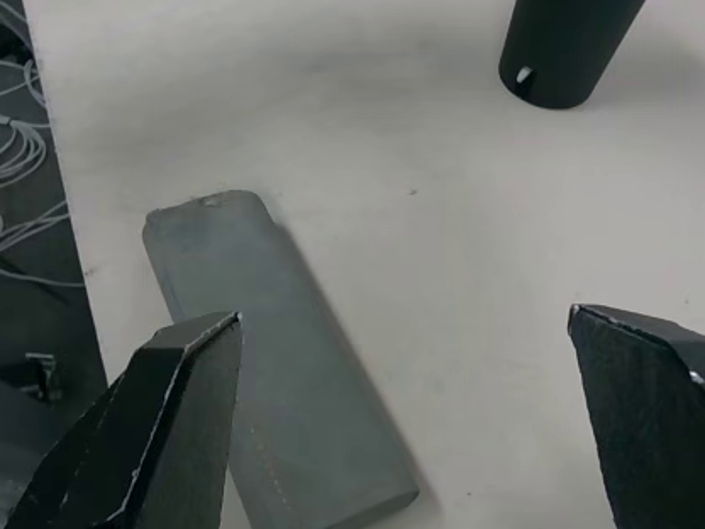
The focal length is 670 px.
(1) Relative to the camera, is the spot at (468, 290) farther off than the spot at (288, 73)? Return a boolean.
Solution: False
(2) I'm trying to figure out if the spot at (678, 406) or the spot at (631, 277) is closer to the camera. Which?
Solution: The spot at (678, 406).
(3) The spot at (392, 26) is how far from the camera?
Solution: 441 mm.
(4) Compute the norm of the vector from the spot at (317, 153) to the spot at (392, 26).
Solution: 135 mm.
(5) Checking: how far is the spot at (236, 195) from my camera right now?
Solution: 308 mm.
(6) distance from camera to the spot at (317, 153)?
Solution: 360 mm.
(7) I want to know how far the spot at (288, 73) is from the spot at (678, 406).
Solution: 354 mm.
